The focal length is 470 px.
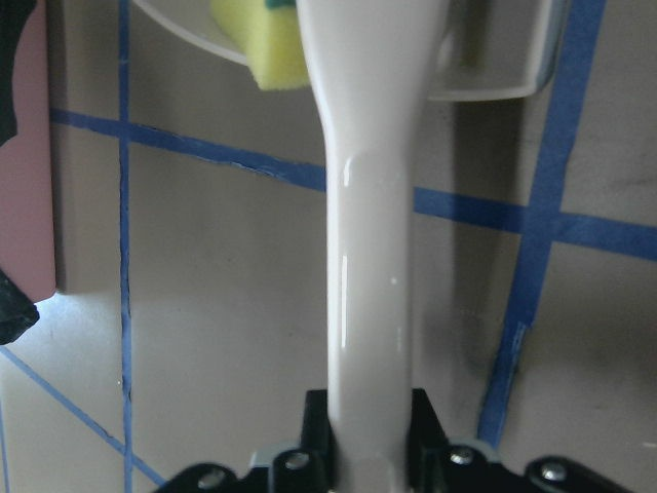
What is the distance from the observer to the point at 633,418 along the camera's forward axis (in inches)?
5.95

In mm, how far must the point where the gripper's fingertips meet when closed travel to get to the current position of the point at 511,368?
57

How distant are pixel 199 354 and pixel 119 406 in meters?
0.115

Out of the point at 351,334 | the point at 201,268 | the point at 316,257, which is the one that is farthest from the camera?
the point at 201,268

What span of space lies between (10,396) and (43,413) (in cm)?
7.2

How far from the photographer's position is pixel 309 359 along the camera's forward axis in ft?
0.748

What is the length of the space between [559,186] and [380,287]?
7.2cm

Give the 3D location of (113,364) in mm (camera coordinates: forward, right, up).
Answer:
(338, -158, -86)

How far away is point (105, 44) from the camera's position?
0.923 ft

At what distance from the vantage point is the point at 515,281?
166 millimetres

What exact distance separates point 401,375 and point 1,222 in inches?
12.35

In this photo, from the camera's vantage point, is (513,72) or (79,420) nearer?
(513,72)

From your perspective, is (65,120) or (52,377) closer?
(65,120)

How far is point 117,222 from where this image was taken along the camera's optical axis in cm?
30.4

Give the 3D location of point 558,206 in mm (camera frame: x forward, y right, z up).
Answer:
(153, 72, 12)

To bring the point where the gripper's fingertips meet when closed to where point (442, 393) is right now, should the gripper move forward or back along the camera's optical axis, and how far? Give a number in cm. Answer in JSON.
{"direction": "forward", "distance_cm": 3.0}

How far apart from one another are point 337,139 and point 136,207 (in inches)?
8.07

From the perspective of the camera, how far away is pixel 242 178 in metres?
0.232

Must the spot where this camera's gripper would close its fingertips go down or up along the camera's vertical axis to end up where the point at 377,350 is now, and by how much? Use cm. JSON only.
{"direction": "up", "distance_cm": 3.1}

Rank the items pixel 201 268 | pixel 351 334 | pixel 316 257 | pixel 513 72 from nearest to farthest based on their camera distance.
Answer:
pixel 351 334 → pixel 513 72 → pixel 316 257 → pixel 201 268

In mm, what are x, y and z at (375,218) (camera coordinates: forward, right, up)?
(125, 11, 7)

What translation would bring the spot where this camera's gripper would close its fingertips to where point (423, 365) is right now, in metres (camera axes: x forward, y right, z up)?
(0.033, 0.025, 0.011)

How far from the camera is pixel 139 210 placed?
11.33 inches

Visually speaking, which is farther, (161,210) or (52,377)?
(52,377)

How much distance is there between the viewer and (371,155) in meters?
0.123

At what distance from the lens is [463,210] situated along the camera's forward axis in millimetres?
172

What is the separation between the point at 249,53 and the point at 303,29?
0.030 m
